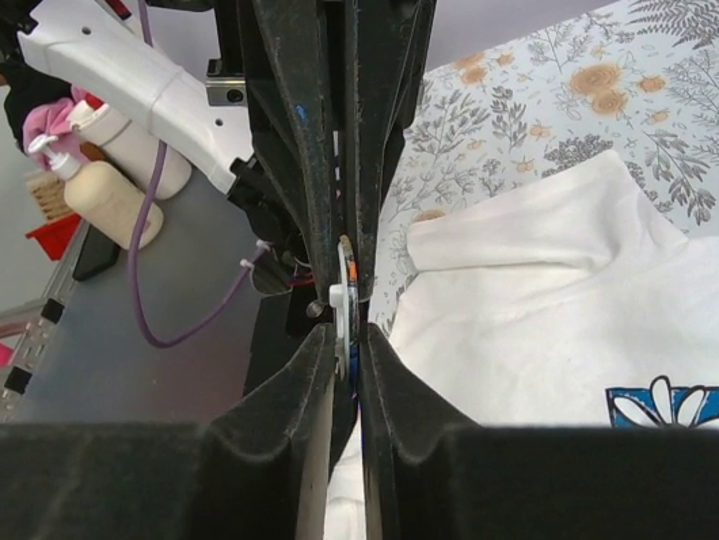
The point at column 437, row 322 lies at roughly 44 cm from the camera.
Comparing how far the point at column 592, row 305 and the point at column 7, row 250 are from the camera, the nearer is the point at column 592, row 305.
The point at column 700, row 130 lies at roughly 43 cm from the camera.
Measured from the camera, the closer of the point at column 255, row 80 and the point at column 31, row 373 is the point at column 255, row 80.
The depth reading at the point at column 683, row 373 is 34 cm.
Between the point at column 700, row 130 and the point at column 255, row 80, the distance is 41 cm.
